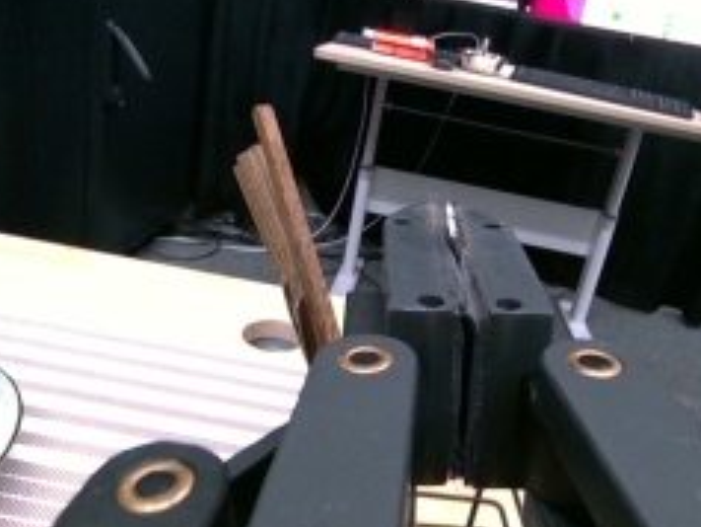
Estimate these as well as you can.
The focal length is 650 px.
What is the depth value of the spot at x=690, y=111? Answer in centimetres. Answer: 140.7
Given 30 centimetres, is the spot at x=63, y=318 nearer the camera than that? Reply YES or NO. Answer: NO
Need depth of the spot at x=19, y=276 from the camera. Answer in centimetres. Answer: 55.1
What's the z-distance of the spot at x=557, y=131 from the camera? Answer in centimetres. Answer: 194.3
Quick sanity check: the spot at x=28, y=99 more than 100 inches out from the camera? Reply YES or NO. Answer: NO
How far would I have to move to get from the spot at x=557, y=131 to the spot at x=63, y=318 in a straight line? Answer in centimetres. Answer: 173.5
